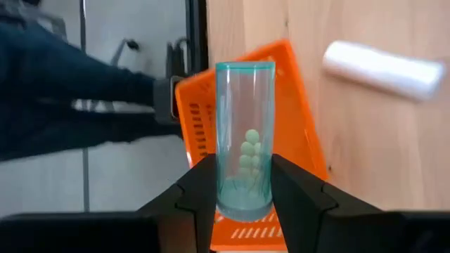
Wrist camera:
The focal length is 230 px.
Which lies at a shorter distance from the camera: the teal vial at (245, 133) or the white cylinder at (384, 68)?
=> the teal vial
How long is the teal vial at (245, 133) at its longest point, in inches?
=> 2.6 in
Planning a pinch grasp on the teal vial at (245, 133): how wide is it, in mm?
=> 23 mm
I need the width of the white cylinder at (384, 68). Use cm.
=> 2.8 cm
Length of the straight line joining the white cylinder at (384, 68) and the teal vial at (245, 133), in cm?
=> 14.0 cm
